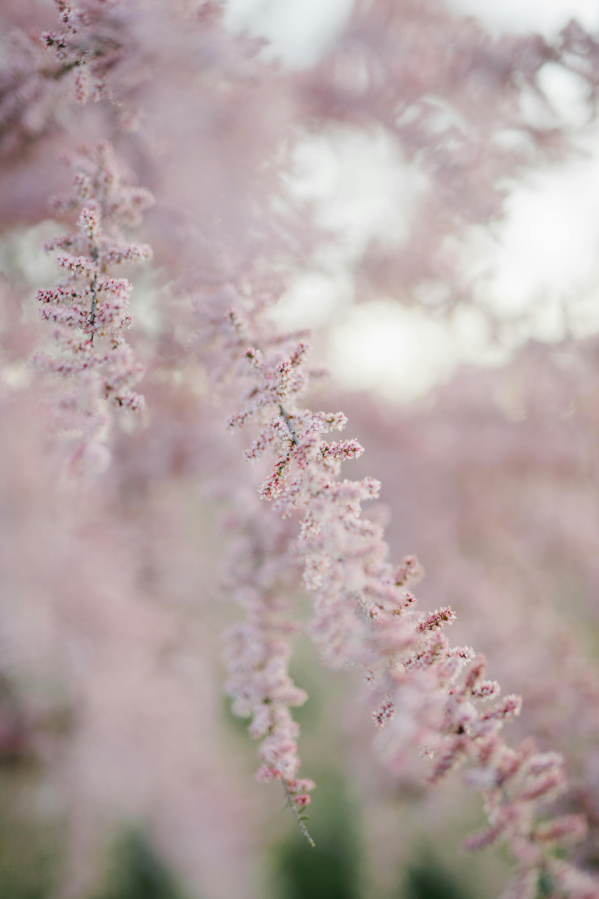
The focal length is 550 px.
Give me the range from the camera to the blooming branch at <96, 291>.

27 cm

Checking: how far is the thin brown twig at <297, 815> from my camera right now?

27 cm

